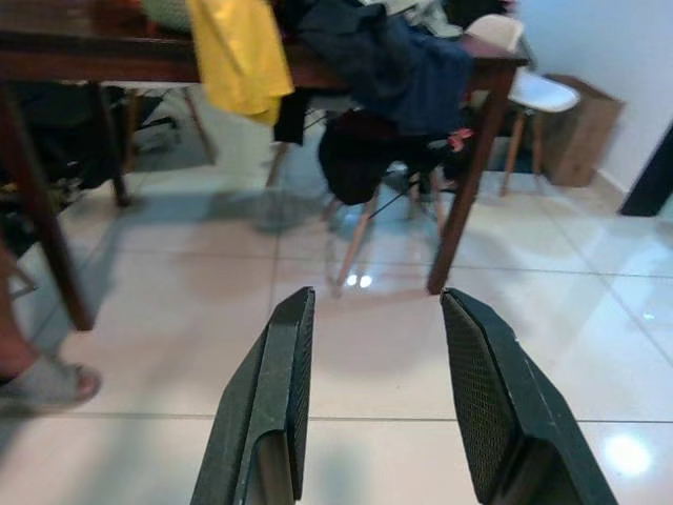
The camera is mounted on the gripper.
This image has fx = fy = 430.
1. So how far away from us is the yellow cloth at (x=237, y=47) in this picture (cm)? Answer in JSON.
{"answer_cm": 63.0}
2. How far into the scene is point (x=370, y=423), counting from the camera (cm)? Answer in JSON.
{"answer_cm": 85.6}
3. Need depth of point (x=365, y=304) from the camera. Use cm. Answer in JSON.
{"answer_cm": 112.8}
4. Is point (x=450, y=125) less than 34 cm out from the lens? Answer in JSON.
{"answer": false}
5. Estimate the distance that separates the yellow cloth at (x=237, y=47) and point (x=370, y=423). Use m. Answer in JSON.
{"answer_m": 0.728}
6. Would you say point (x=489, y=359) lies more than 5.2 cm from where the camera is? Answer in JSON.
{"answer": true}
